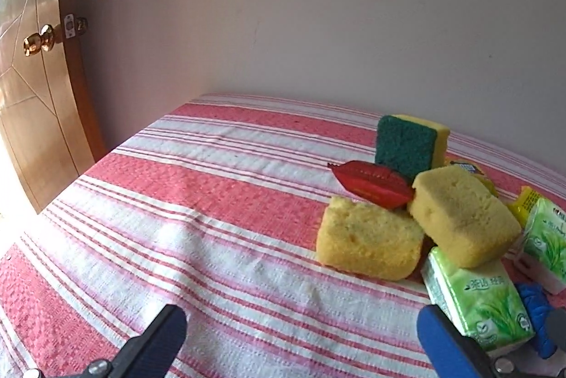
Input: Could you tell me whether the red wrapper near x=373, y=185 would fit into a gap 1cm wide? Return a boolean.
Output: False
